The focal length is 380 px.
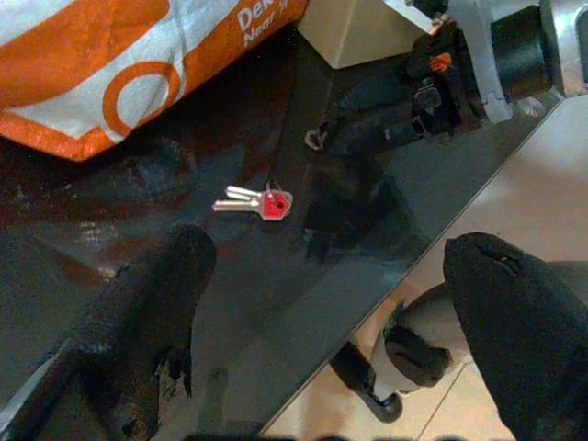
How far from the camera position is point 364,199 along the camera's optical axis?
0.266m

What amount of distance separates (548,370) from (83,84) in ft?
0.794

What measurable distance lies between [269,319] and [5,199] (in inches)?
6.95

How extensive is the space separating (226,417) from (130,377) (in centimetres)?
14.7

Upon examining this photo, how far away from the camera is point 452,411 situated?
825 millimetres

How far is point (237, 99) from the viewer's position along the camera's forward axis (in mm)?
289

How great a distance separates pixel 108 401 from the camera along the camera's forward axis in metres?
0.059

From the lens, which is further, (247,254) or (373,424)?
(373,424)

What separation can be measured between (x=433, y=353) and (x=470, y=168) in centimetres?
27.5

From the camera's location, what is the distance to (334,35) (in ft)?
1.059

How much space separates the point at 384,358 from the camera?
0.556 metres

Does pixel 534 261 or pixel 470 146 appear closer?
pixel 534 261

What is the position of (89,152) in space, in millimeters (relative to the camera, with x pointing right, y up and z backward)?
(-134, 43, -241)

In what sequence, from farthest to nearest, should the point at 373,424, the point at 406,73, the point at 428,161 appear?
the point at 373,424 → the point at 428,161 → the point at 406,73

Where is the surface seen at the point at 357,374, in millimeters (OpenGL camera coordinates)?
(128, -325, -786)

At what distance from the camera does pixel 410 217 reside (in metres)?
0.267

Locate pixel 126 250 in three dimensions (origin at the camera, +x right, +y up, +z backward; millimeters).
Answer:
(-103, -18, -225)

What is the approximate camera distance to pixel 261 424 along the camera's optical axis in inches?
7.50

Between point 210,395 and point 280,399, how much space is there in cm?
3.6

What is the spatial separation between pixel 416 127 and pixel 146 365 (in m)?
0.199

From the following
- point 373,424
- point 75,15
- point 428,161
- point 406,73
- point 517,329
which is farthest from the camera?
point 373,424

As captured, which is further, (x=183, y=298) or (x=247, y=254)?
(x=247, y=254)

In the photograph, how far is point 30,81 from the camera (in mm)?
196
